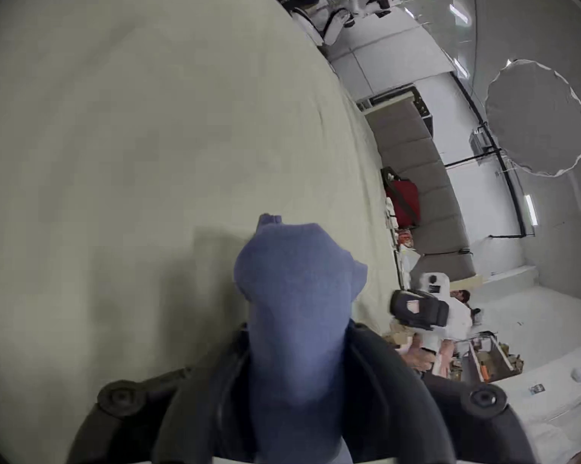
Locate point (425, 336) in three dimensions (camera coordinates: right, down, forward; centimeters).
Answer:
(22.4, 18.0, 28.9)

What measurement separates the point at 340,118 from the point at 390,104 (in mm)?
857

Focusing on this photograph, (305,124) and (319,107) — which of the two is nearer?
(305,124)

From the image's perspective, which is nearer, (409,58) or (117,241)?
(117,241)

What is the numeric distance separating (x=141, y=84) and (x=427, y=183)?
119.8 cm

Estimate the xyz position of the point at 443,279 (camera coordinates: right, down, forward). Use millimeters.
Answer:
(256, 84, 298)

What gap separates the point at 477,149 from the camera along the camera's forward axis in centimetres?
475.0

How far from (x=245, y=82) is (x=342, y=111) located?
56.1 centimetres

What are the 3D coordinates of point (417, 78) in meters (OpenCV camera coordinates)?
(1.579, -1.948, 1.935)

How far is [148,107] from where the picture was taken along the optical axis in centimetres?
11.4

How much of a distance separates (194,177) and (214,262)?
6.2 centimetres

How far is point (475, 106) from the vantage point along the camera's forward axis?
167.36 inches

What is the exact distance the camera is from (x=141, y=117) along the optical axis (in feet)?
0.36

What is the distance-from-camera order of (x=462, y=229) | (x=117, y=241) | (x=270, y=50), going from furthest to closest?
1. (x=462, y=229)
2. (x=270, y=50)
3. (x=117, y=241)

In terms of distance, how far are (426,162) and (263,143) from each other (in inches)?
43.56

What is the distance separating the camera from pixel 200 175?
14.6cm

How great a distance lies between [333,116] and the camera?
52.8cm

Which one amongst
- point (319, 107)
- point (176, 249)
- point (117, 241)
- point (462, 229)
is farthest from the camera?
point (462, 229)

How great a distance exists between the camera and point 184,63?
0.14 m

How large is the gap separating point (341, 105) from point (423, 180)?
62.8cm

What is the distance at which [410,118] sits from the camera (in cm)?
103.6

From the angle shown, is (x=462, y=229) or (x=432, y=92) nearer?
(x=462, y=229)

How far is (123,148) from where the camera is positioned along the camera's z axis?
0.322 ft
